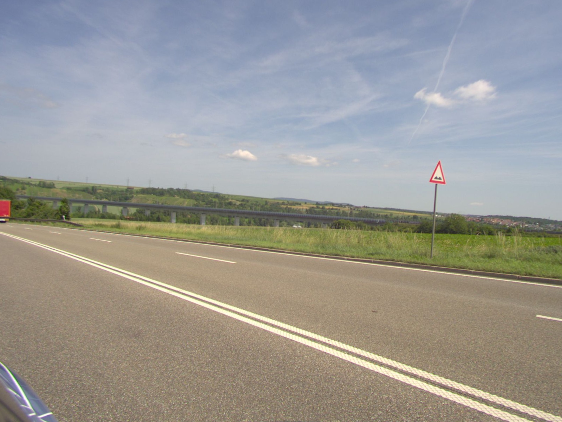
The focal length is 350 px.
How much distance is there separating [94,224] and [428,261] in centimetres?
4100

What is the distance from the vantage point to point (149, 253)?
567 inches

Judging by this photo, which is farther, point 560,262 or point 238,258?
point 238,258

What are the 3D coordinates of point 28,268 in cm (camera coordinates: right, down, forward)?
(-711, 157, 1017)

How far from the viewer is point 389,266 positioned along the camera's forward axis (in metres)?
10.3

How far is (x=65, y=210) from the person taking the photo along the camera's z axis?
53.7 meters

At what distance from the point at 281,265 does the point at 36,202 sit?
254 ft

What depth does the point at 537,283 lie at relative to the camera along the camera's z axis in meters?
7.60

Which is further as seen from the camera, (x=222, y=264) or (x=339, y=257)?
(x=339, y=257)

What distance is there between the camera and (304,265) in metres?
10.8

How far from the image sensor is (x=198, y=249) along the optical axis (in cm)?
1606

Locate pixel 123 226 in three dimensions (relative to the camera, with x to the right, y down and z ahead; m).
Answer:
(-15.56, 1.52, 35.49)

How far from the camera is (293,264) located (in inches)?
425

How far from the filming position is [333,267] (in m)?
10.4

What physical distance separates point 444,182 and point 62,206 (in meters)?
57.3

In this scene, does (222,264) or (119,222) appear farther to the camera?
(119,222)

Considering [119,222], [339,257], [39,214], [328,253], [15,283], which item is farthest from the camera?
[39,214]

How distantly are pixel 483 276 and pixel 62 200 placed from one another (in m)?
59.5

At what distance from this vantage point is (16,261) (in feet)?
39.0

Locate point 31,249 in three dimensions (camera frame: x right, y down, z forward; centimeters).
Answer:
(-1109, 169, 1606)

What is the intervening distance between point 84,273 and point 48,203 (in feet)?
229

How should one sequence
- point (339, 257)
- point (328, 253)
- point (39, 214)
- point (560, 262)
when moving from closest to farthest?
point (560, 262) → point (339, 257) → point (328, 253) → point (39, 214)

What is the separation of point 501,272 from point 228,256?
8.71 metres
